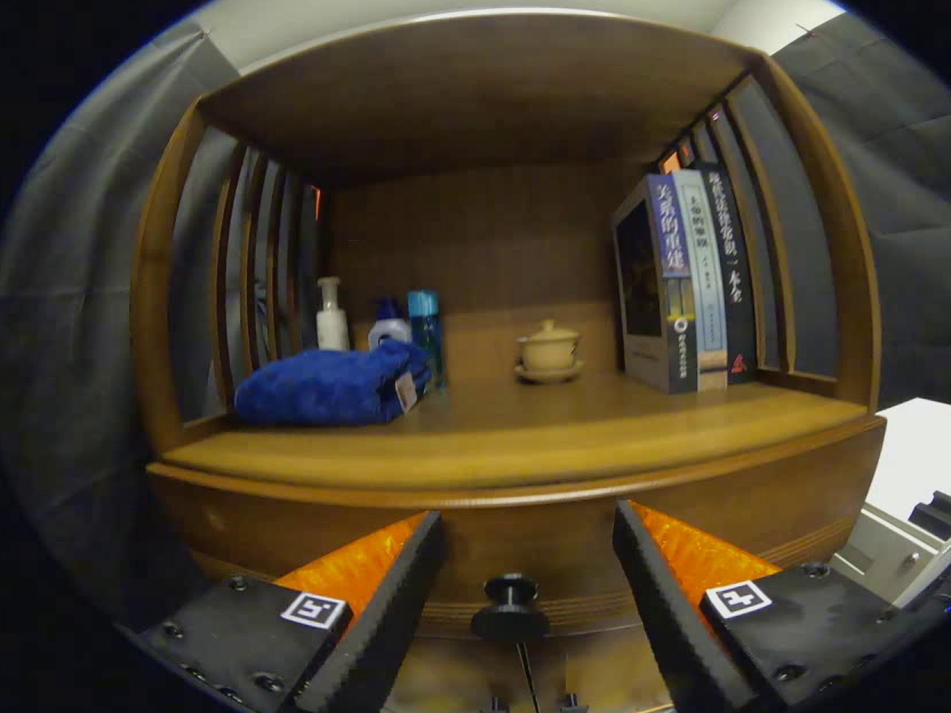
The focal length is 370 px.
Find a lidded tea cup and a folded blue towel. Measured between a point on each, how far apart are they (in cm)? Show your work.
Lidded tea cup: pixel (548, 350), depth ≈ 44.7 cm
Folded blue towel: pixel (330, 385), depth ≈ 28.9 cm
Offset in the image plane ≈ 19.7 cm
Depth offset = 44.7 - 28.9 = 15.8 cm
Distance = √(offset in the image plane² + depth offset²) = √(19.7² + 15.8²) = 25.3 cm
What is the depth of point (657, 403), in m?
0.303
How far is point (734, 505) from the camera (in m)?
0.160
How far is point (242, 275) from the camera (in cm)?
31.0
